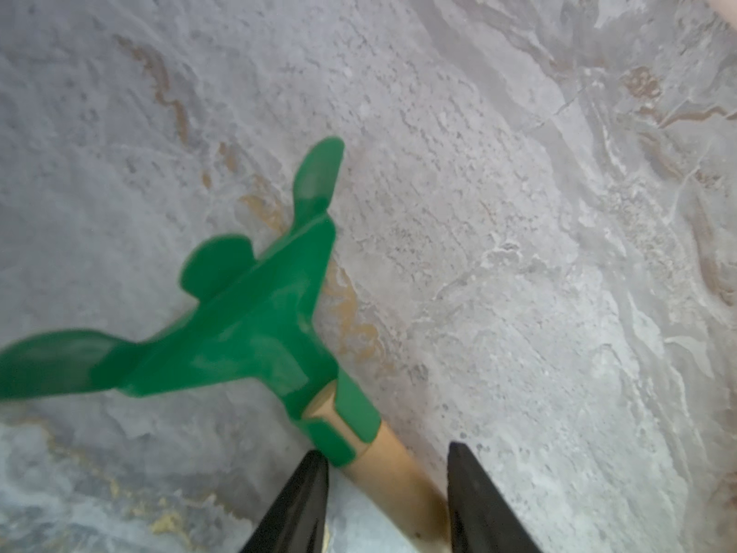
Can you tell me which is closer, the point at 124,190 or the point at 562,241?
the point at 124,190

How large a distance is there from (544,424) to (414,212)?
0.09 meters

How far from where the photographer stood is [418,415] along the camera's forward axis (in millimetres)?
105

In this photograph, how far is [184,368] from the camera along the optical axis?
3.54 inches

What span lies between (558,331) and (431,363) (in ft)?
0.19

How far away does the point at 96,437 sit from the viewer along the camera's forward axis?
0.280 feet

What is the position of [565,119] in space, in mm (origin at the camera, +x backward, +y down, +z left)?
(-131, -64, -86)

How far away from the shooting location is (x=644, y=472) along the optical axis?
4.97 inches

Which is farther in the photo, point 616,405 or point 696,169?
point 696,169

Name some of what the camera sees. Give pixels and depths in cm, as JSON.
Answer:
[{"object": "green hand rake", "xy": [250, 326], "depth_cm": 9.3}]

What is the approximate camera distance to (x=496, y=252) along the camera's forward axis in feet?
0.39

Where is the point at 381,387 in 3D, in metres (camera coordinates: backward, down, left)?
(-0.103, 0.035, -0.005)

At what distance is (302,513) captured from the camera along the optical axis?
0.07 meters

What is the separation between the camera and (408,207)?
0.11 m

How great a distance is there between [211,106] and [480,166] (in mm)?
94

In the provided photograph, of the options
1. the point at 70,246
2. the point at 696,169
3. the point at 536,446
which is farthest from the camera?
the point at 696,169

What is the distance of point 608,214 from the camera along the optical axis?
0.13m

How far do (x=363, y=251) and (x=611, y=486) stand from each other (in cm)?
13.9
